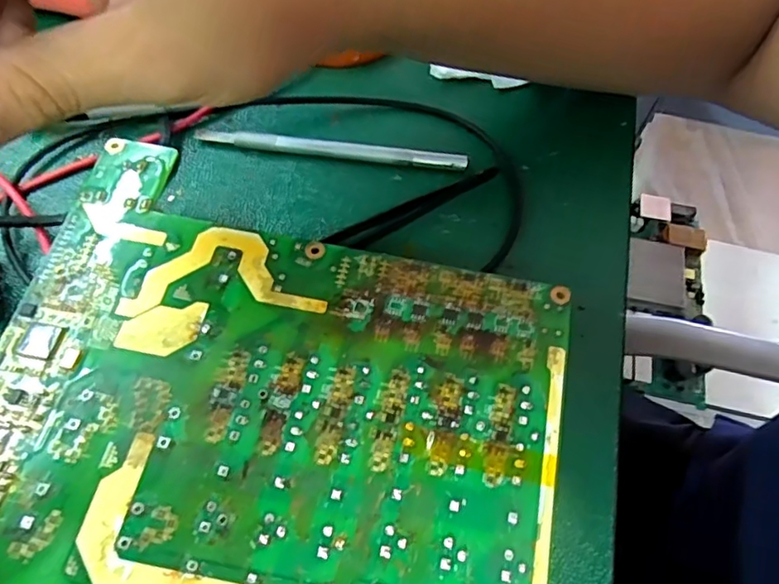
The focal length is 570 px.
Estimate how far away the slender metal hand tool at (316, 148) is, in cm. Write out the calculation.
Edge pixels: (196, 136), (469, 164)
Real size across the view ≈ 13.4 cm
Size in the image = √((469 − 196)² + (164 − 136)²) = 274 px
Distance from the camera = focal length × real size ÷ size in the image = 570 × 13.4 ÷ 274 = 27.9 cm
